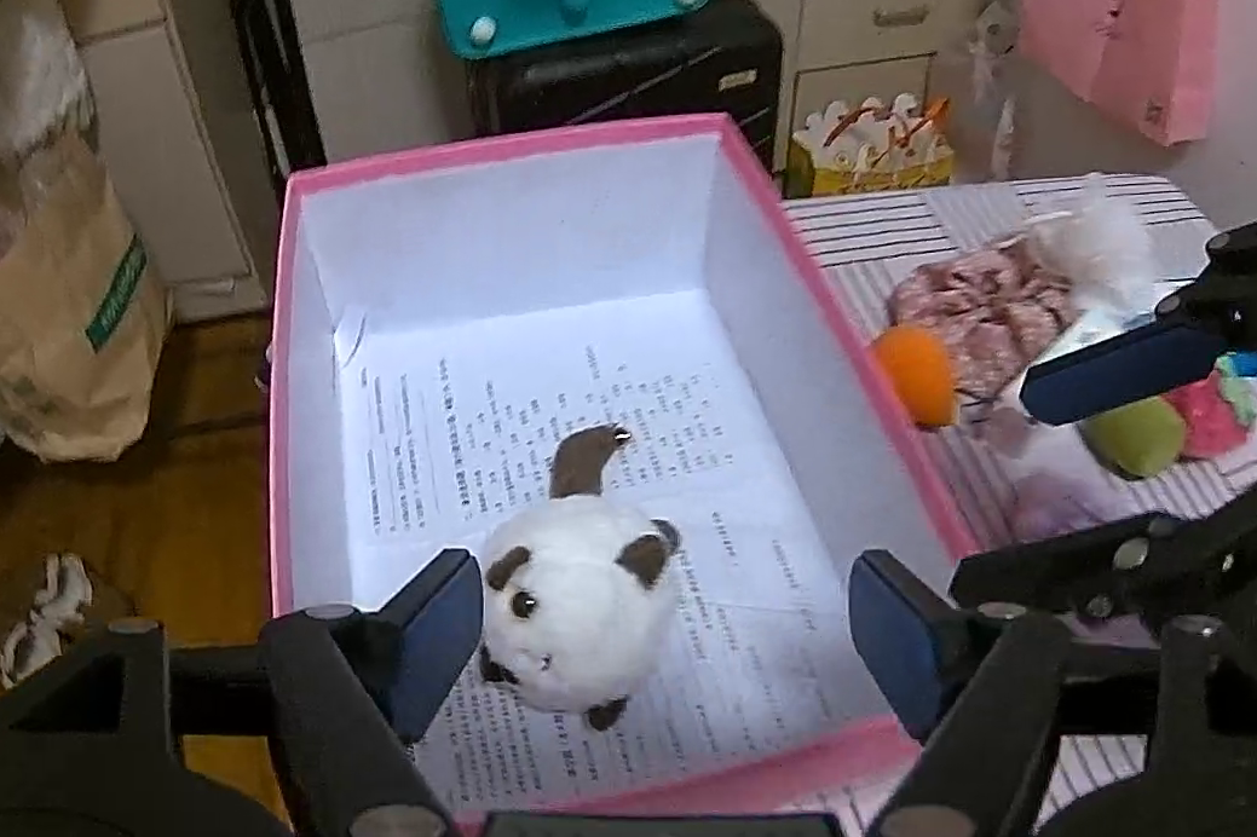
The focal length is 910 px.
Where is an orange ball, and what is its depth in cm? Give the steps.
Position in the image: (920, 368)
Endpoints: (894, 325), (952, 423)
Apparent span = √((952 − 894)² + (423 − 325)²) = 114 px
Real span ≈ 5.5 cm
Distance from the camera = focal length × real span / apparent span = 910 × 5.5 / 114 = 43.9 cm
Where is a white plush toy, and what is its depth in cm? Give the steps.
Position in the image: (581, 598)
Endpoints: (488, 538), (677, 601)
Apparent span = √((677 − 488)² + (601 − 538)²) = 199 px
Real span ≈ 6.7 cm
Distance from the camera = focal length × real span / apparent span = 910 × 6.7 / 199 = 30.6 cm
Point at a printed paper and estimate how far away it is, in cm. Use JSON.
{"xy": [526, 398], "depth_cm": 43.0}
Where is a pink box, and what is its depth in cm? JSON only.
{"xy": [526, 144], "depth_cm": 39.5}
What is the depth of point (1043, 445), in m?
0.420
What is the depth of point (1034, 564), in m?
0.168
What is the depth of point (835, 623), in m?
0.348
